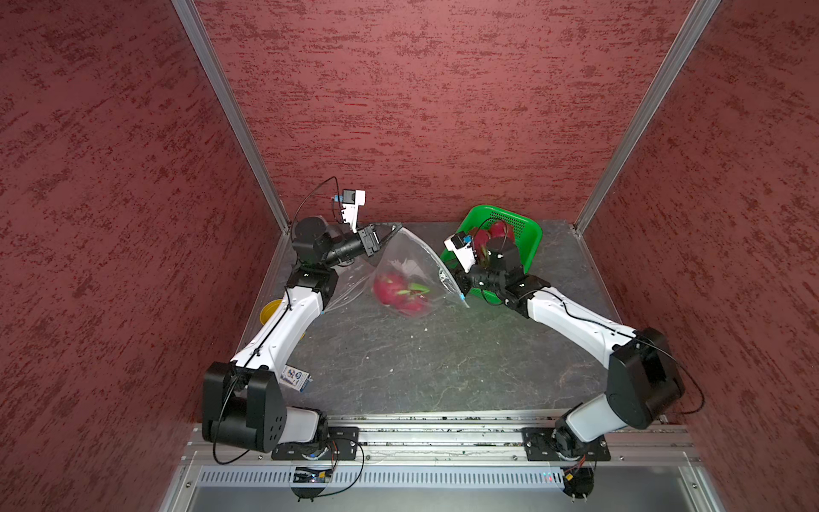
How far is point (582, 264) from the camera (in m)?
1.124
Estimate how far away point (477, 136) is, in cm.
96.7
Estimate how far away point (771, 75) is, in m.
0.599
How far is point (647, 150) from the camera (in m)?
0.917
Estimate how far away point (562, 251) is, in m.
1.158
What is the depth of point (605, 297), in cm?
109.2
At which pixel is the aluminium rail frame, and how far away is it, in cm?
(413, 449), 75.2 cm
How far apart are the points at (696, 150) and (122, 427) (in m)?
1.379
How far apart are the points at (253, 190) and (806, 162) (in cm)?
134.9
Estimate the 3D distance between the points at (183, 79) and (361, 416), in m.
0.939
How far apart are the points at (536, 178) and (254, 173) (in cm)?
97.5
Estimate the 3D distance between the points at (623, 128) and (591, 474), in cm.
96.4
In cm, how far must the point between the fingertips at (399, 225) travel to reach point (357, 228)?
10.3
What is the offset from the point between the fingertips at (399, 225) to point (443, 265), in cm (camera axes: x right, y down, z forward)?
10.2, 9.2, 2.4
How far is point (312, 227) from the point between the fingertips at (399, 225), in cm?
19.8
